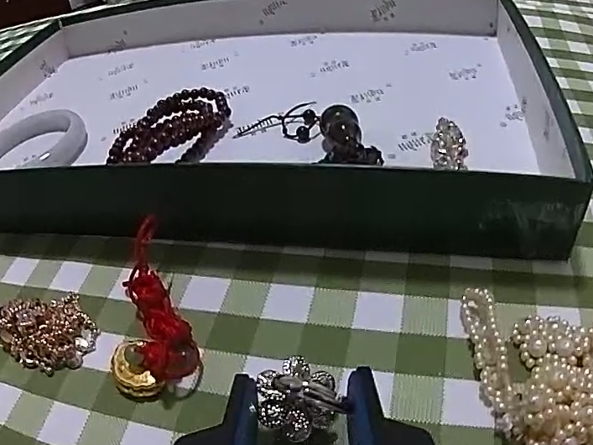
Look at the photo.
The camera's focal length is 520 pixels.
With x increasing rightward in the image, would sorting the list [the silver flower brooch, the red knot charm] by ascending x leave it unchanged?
No
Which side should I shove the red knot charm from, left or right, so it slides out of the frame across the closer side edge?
Right
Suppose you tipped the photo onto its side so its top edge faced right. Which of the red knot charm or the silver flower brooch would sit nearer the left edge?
The silver flower brooch
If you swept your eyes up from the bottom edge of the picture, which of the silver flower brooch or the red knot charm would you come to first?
The silver flower brooch
